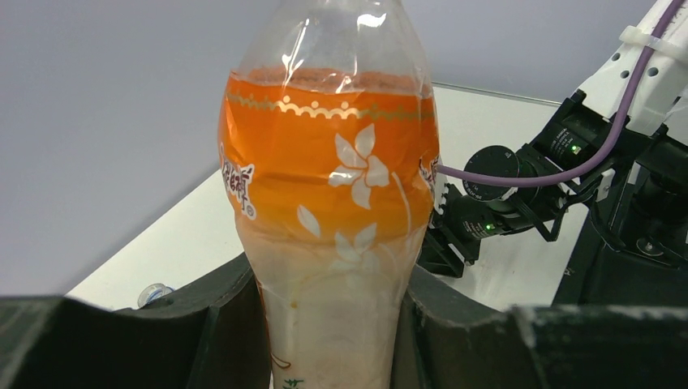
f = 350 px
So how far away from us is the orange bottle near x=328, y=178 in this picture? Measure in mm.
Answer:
Close to 64 millimeters.
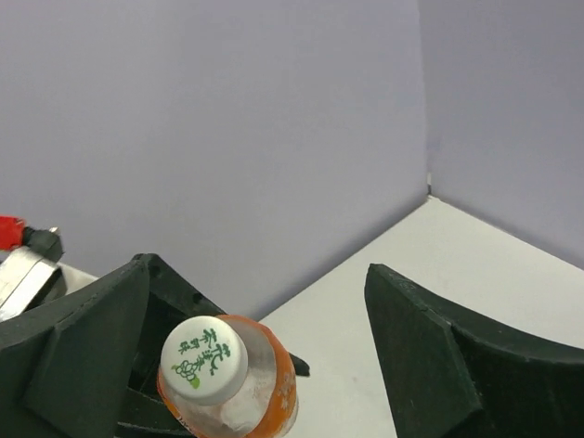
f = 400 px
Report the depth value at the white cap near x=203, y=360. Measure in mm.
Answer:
The white cap near x=203, y=360 sits about 143 millimeters away.
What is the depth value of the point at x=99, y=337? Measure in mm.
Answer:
About 101 millimeters.
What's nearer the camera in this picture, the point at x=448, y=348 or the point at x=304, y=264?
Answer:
The point at x=448, y=348 is closer to the camera.
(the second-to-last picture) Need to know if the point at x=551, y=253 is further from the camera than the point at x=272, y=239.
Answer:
Yes
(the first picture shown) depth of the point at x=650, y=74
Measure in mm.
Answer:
That's 296 millimeters.
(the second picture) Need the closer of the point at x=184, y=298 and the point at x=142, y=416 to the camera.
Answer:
The point at x=142, y=416.
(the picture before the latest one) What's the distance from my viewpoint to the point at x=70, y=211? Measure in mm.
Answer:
About 607 millimeters from the camera.
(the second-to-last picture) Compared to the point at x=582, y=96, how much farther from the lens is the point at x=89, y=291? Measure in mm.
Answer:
The point at x=89, y=291 is 303 millimeters farther back.
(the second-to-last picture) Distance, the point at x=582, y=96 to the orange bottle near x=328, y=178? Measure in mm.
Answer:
Looks like 366 millimeters.
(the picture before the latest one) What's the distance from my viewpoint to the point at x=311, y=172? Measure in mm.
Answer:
About 65 millimeters.
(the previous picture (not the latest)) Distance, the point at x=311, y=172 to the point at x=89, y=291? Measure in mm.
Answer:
About 750 millimeters.
